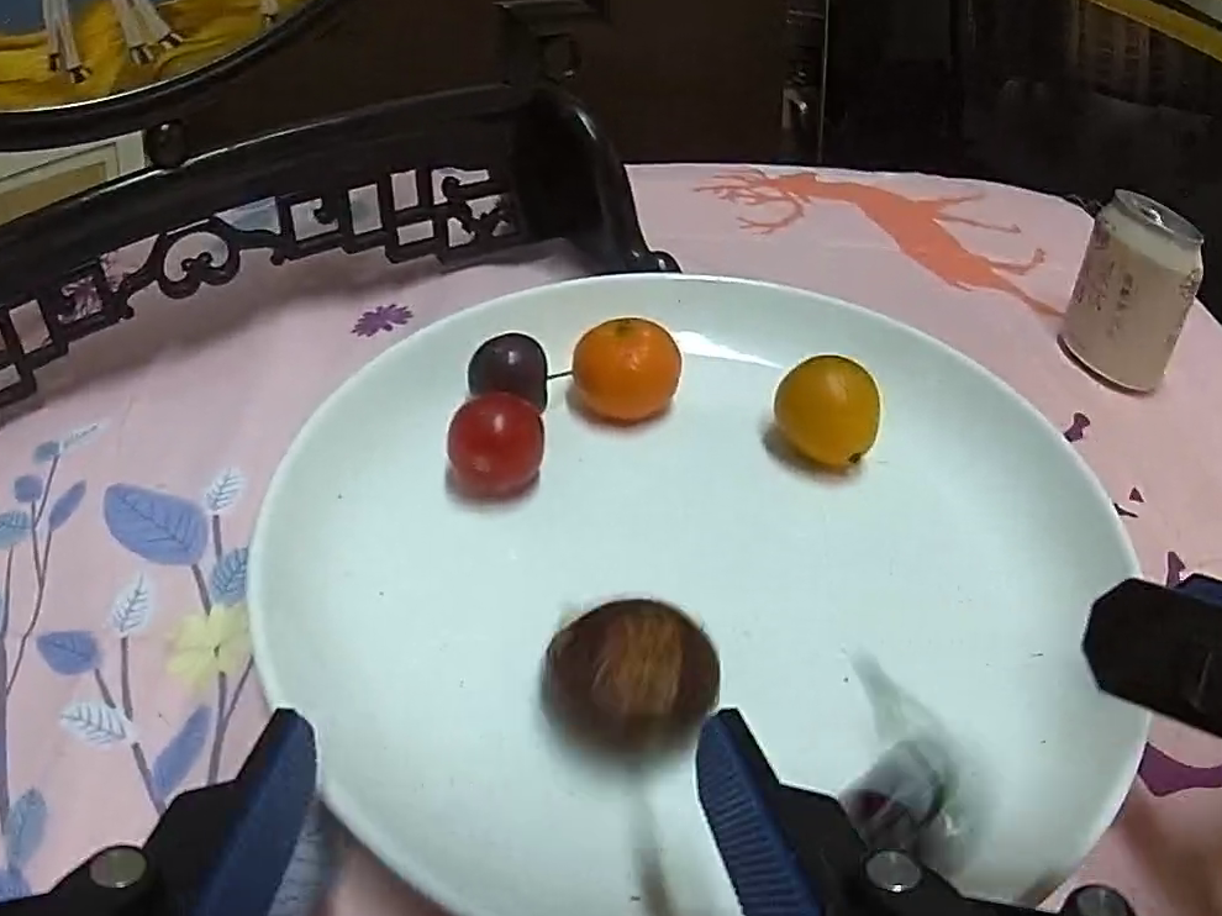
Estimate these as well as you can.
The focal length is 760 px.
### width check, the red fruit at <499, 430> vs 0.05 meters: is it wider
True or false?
False.

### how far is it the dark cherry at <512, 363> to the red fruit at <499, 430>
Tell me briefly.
Approximately 0.032 meters.

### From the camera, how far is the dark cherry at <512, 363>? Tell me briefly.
0.244 meters from the camera.

